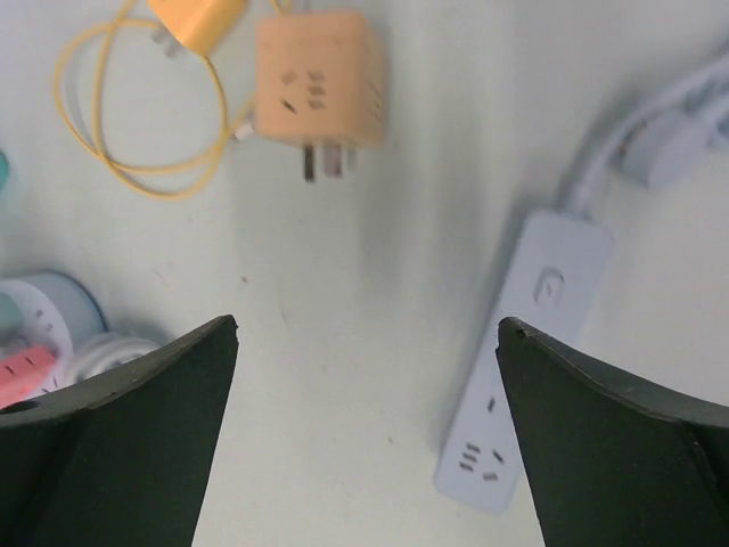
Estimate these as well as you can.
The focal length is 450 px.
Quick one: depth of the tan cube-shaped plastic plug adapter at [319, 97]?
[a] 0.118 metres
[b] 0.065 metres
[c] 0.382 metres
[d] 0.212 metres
[d]
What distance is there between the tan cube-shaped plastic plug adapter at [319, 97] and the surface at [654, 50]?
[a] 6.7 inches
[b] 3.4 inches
[a]
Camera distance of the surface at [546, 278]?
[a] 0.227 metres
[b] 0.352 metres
[a]
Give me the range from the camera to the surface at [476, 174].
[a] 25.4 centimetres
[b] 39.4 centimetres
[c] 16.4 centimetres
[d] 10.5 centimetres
[a]
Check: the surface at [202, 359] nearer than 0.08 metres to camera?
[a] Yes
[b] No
[b]
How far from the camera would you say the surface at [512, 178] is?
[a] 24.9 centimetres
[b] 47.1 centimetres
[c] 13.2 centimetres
[a]
